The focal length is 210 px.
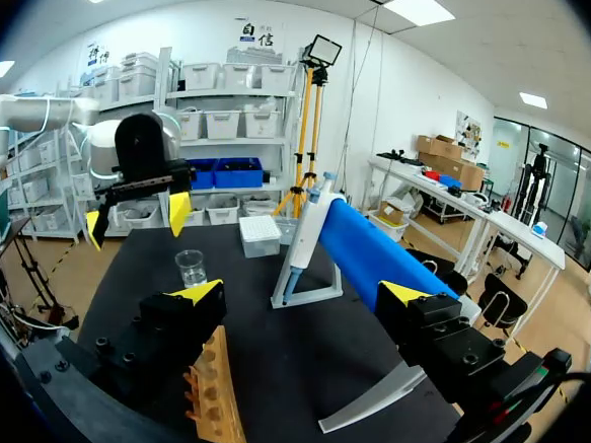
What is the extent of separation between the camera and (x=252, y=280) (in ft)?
1.676

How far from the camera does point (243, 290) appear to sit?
47.6 cm

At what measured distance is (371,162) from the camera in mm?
2315

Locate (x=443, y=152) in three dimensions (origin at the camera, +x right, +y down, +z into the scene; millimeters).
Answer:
(2250, -1018, 2561)

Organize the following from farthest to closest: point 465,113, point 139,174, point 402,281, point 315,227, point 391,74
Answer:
point 465,113
point 391,74
point 315,227
point 139,174
point 402,281

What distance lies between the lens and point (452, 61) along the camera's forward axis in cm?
197.1

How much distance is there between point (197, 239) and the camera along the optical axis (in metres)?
0.645

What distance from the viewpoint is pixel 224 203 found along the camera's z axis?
2119 mm

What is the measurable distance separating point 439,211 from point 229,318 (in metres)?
3.198

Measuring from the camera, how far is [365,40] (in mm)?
1881

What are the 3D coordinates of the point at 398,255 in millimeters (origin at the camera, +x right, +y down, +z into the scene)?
(94, 33, 178)

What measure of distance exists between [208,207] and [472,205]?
7.801ft

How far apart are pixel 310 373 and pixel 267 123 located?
167.7 cm

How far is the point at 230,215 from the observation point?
1.882m

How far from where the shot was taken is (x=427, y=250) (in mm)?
2032

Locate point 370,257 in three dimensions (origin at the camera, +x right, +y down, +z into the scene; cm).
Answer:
(7.7, 3.8, 20.9)

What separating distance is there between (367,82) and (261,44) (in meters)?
1.399

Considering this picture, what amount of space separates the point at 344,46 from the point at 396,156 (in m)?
1.512

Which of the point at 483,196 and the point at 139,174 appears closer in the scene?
the point at 139,174

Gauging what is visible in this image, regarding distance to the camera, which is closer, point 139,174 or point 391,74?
point 139,174

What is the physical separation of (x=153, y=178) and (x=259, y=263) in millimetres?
401

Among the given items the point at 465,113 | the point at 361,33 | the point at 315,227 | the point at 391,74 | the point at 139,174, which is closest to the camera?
the point at 139,174

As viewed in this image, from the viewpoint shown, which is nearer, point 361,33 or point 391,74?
point 361,33
